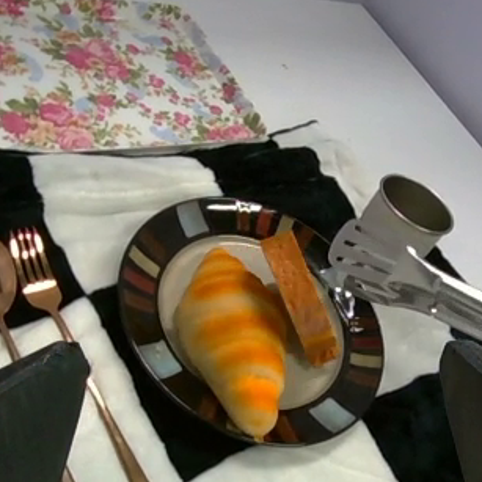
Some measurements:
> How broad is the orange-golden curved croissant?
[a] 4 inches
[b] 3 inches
[b]
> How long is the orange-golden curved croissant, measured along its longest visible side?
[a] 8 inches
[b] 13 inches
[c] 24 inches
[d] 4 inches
[d]
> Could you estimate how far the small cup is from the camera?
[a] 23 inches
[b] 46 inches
[a]
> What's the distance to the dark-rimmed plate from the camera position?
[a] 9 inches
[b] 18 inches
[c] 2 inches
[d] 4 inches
[b]
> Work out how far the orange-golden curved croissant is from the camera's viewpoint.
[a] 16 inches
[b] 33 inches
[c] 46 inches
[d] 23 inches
[a]
